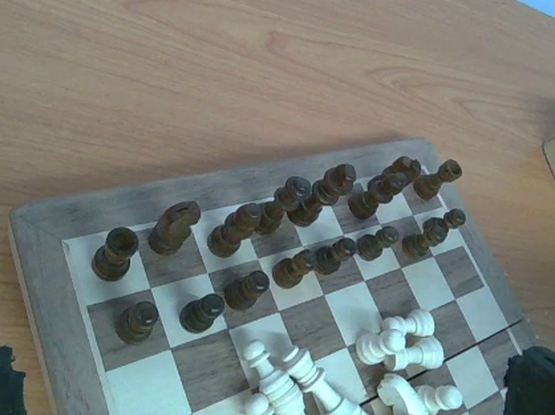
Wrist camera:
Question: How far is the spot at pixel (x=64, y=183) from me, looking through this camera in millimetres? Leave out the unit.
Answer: 274

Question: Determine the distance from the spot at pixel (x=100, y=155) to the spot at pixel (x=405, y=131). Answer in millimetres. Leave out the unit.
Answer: 242

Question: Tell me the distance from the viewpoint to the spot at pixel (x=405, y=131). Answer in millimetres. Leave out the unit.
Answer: 418

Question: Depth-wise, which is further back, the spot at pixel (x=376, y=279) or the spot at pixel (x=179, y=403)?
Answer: spot at pixel (x=376, y=279)

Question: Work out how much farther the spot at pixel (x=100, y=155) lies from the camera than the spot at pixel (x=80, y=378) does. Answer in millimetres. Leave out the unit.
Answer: 73

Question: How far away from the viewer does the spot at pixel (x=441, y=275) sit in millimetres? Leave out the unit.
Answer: 336

